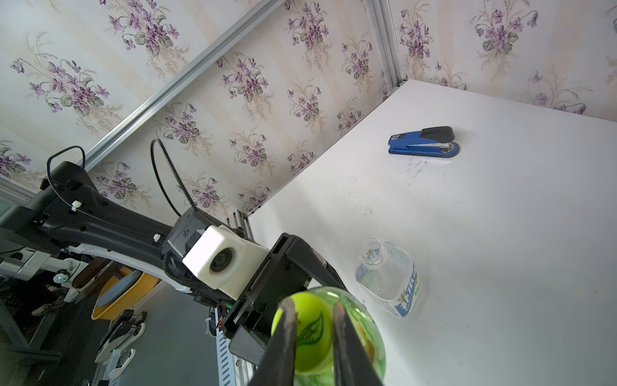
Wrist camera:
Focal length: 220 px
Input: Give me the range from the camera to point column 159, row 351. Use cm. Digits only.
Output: 58.0
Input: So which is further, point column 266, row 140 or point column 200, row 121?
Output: point column 266, row 140
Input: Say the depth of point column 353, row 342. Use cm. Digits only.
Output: 7.1
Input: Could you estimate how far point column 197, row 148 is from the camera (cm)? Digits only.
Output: 64.3
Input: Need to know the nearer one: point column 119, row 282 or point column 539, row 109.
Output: point column 539, row 109
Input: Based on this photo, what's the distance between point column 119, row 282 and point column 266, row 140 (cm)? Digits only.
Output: 70.2
